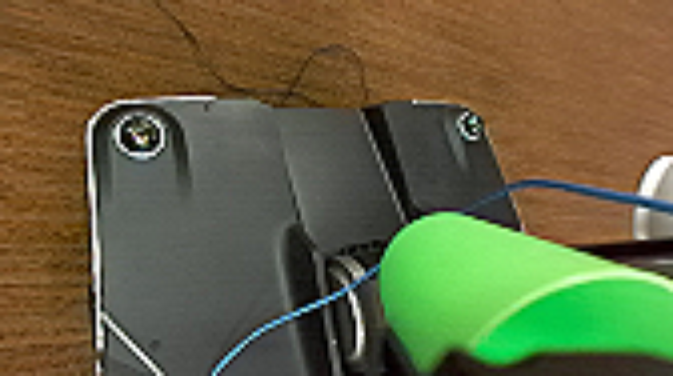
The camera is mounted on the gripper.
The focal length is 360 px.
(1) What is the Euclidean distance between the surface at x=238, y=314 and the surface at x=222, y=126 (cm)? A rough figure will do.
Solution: Best guess: 23 cm.
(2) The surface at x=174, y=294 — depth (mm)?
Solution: About 387 mm.
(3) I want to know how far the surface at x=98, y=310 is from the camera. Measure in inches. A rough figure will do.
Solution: Estimated at 14 in.
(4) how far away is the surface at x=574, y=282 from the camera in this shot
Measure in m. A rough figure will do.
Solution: Roughly 0.13 m.
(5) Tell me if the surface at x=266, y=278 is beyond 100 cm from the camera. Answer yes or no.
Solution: no
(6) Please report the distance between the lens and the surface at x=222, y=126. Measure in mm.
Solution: Approximately 466 mm.
